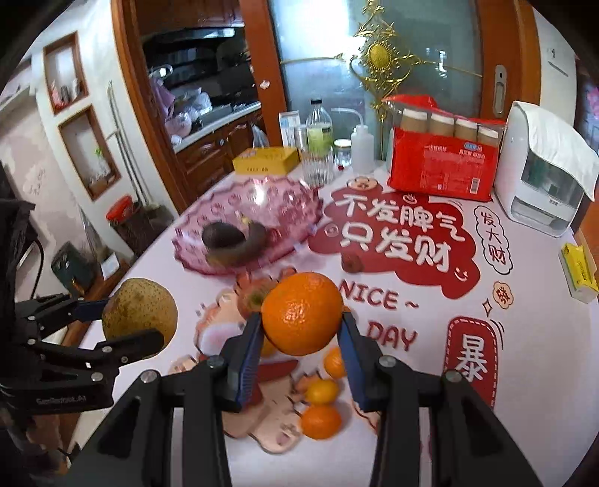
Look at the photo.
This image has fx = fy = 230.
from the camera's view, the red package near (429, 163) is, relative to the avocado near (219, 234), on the right.
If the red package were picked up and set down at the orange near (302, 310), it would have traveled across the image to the left.
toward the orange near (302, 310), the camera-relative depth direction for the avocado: closer
